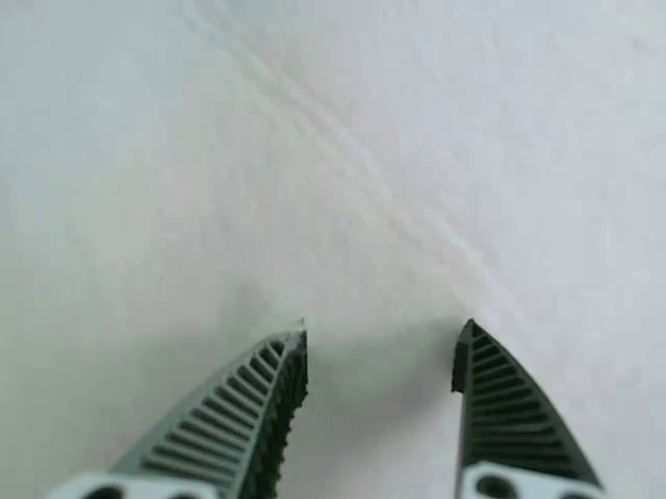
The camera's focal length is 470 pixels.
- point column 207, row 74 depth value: 14 centimetres
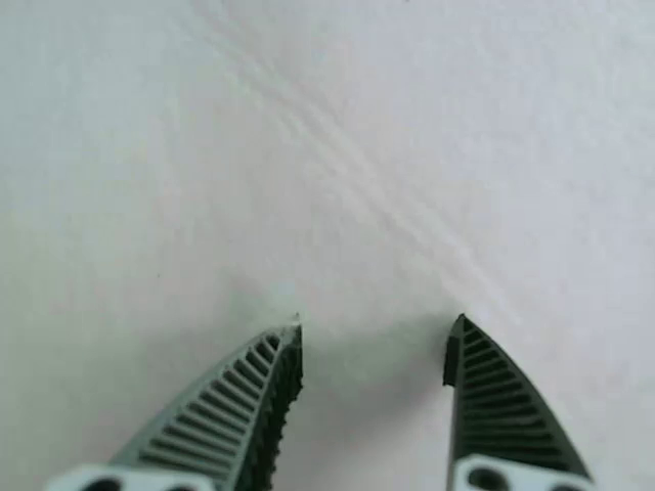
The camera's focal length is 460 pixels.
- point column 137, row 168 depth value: 14 centimetres
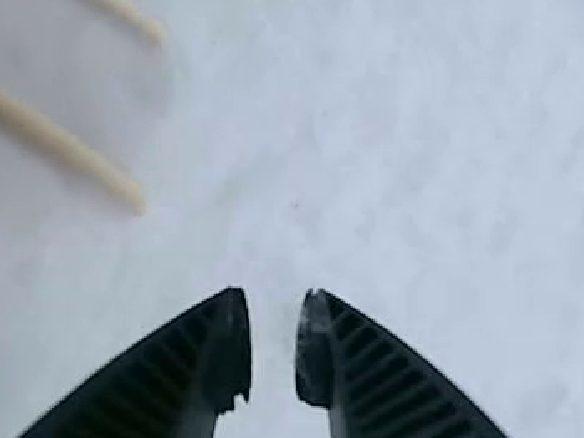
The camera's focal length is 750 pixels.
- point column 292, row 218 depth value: 21 centimetres
